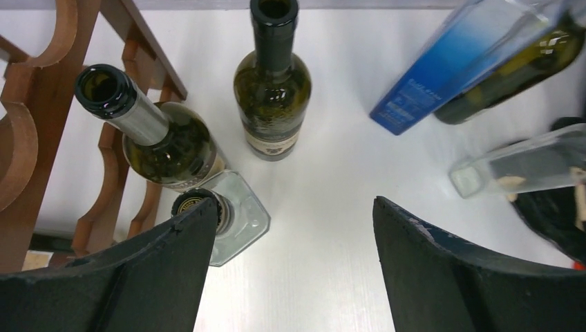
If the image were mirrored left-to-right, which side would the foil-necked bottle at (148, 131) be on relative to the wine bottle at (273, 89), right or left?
right
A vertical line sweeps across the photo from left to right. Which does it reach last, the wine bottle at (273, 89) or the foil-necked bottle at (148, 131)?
the wine bottle
